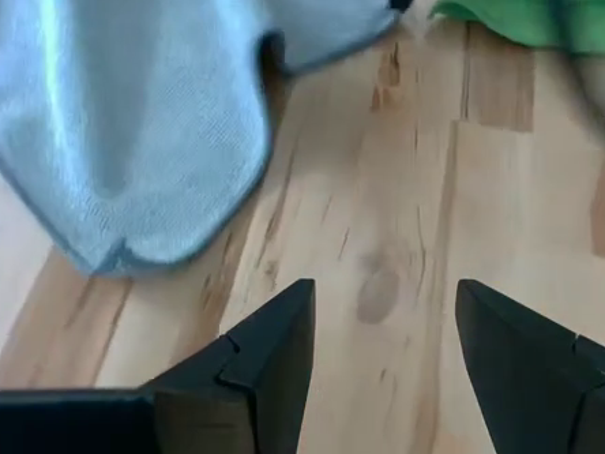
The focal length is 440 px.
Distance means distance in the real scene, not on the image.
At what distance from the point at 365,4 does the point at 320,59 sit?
0.142 feet

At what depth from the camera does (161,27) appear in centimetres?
24.7

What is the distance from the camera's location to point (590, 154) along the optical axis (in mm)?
216

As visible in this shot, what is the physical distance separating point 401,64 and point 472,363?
0.198 meters

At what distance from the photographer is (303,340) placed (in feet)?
0.287

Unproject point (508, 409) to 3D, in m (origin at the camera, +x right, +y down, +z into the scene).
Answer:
(0.038, 0.033, 0.076)

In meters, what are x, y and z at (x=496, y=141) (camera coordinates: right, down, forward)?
(0.103, -0.046, 0.223)

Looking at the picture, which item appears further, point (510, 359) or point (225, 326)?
point (225, 326)

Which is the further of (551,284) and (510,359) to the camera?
(551,284)

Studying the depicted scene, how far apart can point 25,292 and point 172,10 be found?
0.527ft

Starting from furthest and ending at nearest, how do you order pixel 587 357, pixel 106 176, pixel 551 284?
pixel 106 176 → pixel 551 284 → pixel 587 357

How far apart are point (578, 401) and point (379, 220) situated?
157mm

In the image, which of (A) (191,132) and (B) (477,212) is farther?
(A) (191,132)

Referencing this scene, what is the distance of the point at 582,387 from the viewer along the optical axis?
0.182 feet

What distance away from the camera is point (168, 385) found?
6.0 cm

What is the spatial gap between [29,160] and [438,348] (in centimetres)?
21.5

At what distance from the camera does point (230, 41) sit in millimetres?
236

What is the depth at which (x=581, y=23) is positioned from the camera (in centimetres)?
23.4

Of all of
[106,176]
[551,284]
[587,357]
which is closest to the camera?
[587,357]

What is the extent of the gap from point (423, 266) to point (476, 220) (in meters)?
0.036

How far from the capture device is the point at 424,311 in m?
0.193

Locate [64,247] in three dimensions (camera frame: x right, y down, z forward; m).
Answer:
(-0.109, 0.009, 0.217)

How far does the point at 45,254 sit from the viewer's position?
0.217 meters
